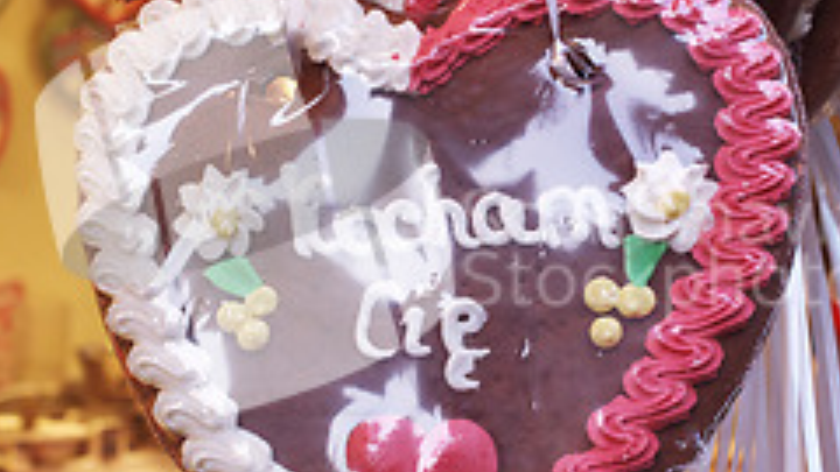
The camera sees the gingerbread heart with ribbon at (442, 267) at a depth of 704 millimeters.
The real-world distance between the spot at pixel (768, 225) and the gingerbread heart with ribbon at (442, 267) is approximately 86 millimeters.
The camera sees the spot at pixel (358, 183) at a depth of 708 millimeters.
